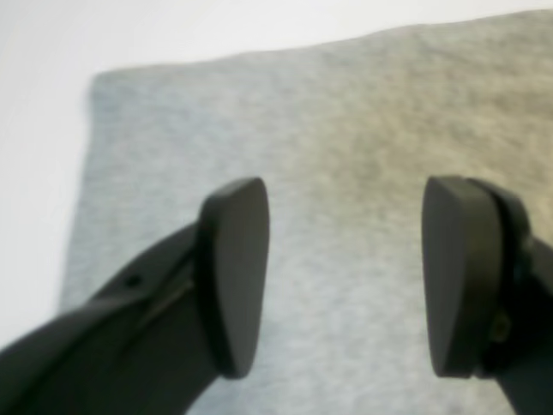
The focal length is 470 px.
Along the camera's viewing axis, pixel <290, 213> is 21 cm out.
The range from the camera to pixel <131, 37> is 30 cm.
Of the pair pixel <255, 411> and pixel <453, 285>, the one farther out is pixel <255, 411>.
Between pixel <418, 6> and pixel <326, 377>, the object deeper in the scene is pixel <418, 6>.
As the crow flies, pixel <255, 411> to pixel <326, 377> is 3 cm.
